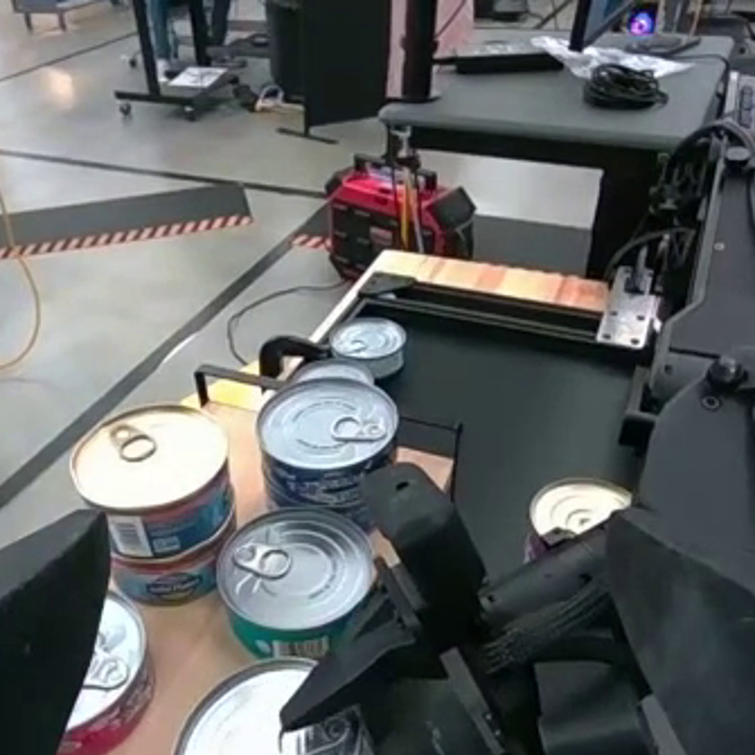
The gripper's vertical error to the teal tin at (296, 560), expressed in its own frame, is 16 centimeters down.
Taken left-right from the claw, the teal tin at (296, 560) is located 1 centimeter to the left.
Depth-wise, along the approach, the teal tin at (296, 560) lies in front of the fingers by 25 centimeters.
